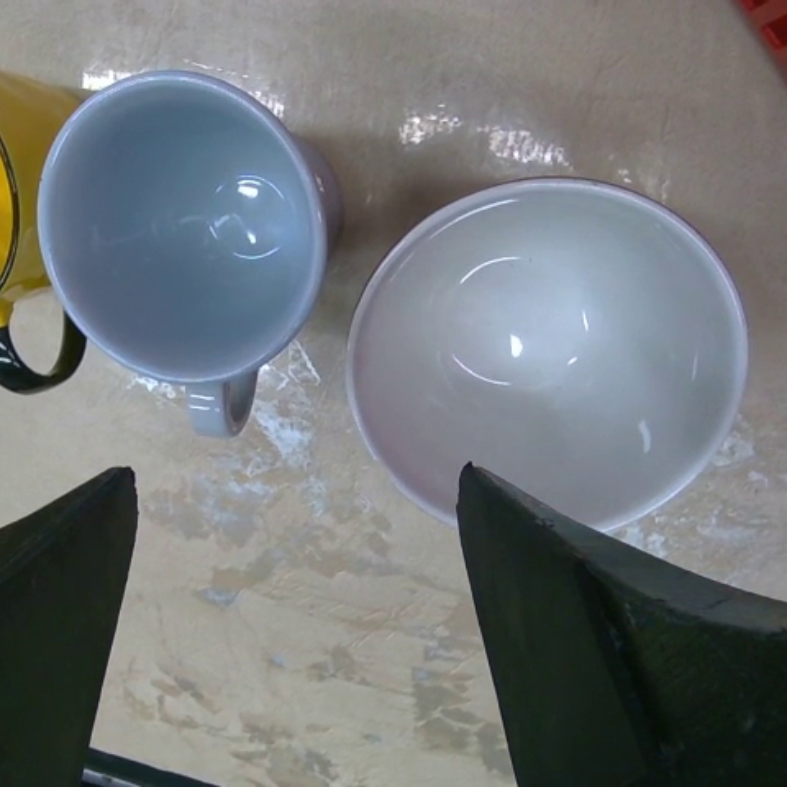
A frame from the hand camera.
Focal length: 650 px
**Question:** Does the white cup fall inside the right half of the frame?
**Answer:** Yes

**Question:** Splitting the image with a vertical line between the white cup and the grey-blue mug, is the white cup in the left or right part?
**Answer:** Right

**Question:** Suppose you stand behind the camera facing the same way. Which shoulder, right or left, is the grey-blue mug closer to?
**Answer:** Left

